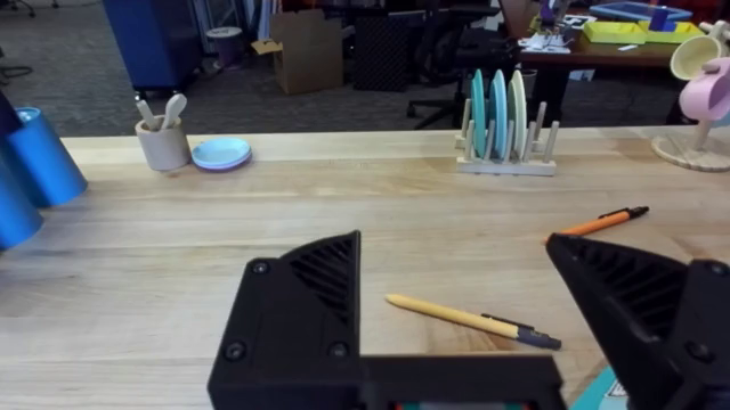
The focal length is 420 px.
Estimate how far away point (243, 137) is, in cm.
65.2
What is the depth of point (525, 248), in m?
0.434
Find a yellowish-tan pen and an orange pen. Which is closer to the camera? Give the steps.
Yellowish-tan pen: at (472, 321), depth ≈ 35.1 cm
Orange pen: at (603, 220), depth ≈ 45.7 cm
Comparison: 35.1 < 45.7
Closer to the camera: yellowish-tan pen
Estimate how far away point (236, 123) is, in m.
2.814
